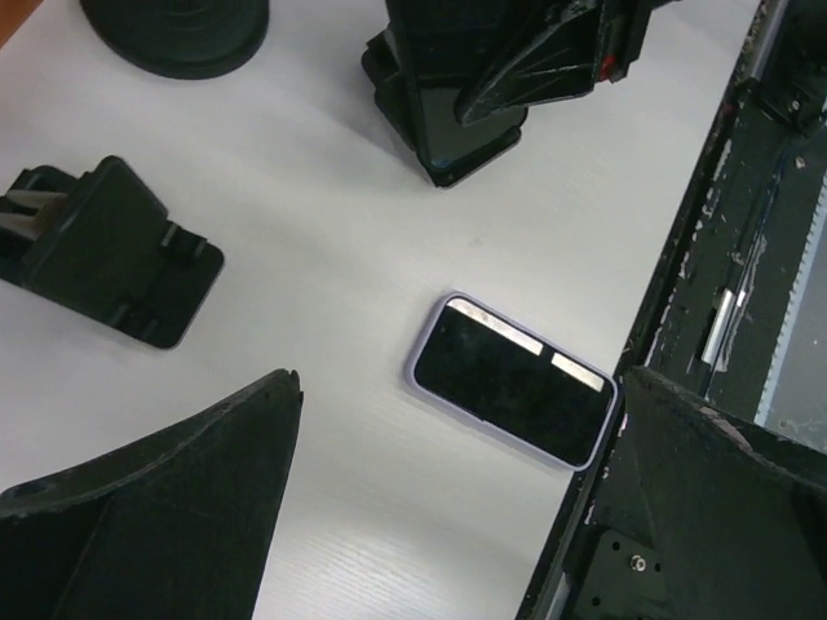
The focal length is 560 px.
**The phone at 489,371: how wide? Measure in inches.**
2.9 in

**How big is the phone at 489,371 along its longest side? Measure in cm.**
15.1 cm

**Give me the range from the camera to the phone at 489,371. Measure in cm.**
38.6 cm

